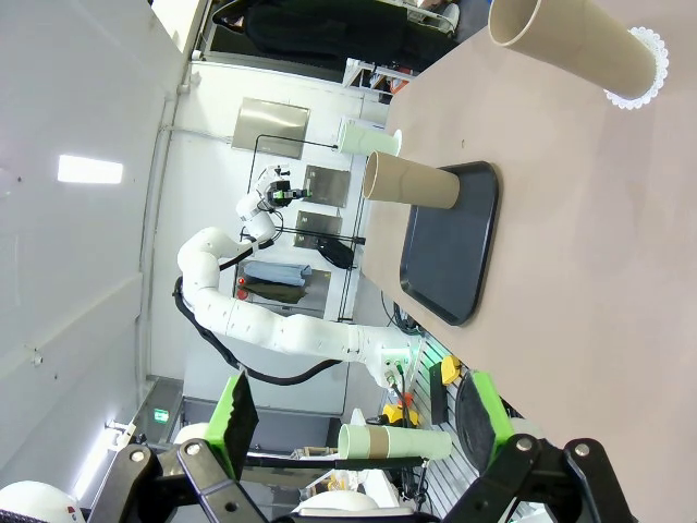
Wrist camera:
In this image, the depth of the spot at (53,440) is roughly 2.229 m.
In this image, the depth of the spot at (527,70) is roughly 0.486 m.
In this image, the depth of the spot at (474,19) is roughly 2.449 m.
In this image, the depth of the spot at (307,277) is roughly 4.455 m.
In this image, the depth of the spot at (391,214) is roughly 1.054 m.
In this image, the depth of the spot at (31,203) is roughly 1.855 m.
